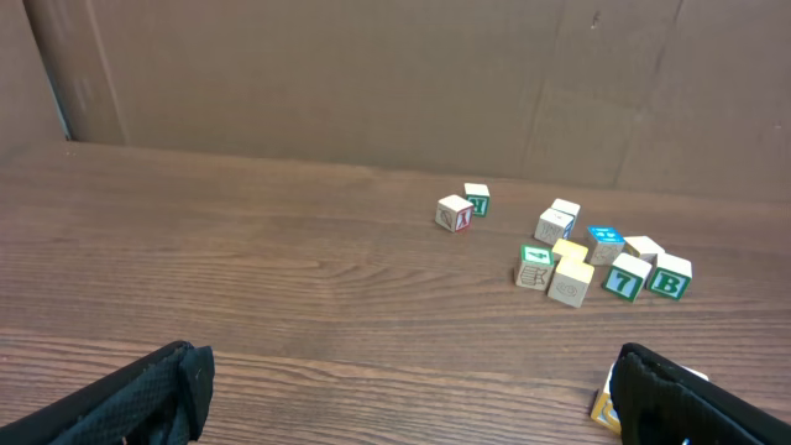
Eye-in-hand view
Prompt: remaining fingertip advance to the white acorn cube near <454, 208>?
A: 76.0 centimetres
B: 16.1 centimetres
C: 35.0 centimetres
Response: C

Prompt: How should I move, left or right, to get my gripper in line with the white acorn cube near <454, 208>?
A: right
B: left
Response: A

